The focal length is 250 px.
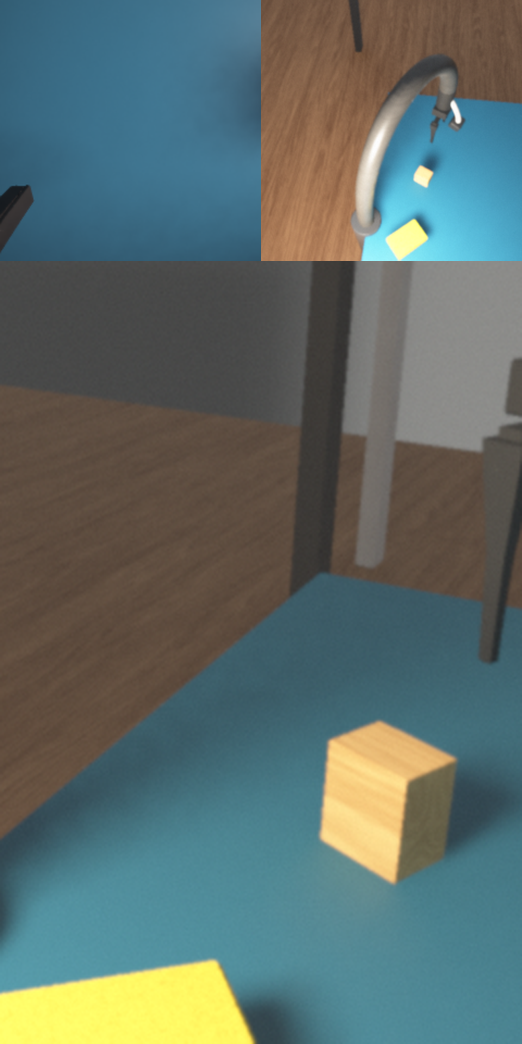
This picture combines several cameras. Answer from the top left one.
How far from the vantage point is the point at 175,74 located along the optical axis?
0.125 m

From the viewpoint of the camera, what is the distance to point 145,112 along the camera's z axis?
132 millimetres

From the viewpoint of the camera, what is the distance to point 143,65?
12.5 centimetres

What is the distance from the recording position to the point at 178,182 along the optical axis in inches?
5.67

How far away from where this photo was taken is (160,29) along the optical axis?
0.119 meters

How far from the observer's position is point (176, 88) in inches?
5.02

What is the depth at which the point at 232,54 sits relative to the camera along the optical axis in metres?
0.120

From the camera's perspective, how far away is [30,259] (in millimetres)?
173
